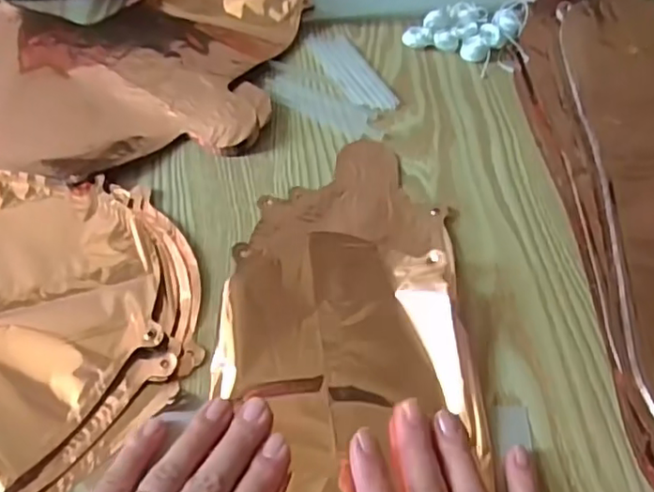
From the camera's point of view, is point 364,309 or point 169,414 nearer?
point 169,414

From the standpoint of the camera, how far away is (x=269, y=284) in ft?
1.146

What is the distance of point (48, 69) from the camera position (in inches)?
17.73

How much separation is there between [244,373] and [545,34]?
360 mm

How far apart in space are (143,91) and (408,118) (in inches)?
7.47

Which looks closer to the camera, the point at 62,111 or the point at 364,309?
the point at 364,309

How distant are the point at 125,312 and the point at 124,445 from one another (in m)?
0.074

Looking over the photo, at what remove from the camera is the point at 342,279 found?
357 millimetres

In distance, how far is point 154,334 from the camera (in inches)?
13.05

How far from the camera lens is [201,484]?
0.926 ft

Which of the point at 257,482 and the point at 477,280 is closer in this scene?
the point at 257,482

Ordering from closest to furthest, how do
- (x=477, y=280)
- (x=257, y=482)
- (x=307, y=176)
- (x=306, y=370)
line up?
(x=257, y=482)
(x=306, y=370)
(x=477, y=280)
(x=307, y=176)

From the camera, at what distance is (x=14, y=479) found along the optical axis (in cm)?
29.0

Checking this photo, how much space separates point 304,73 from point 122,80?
13.2 cm

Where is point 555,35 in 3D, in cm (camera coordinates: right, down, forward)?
(18.2, -16.8, 48.8)

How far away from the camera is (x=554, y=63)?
1.558 feet

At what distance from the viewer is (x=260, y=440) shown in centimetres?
30.4

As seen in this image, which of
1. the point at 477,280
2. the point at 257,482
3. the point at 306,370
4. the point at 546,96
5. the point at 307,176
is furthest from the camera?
the point at 546,96

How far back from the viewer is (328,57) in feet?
1.550

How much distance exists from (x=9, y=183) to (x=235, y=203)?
0.140 metres

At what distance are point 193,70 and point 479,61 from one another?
21.8cm

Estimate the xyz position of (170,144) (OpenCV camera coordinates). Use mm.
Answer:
(-106, -69, 414)

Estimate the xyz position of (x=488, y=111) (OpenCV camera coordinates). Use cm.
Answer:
(11.9, -9.9, 45.1)
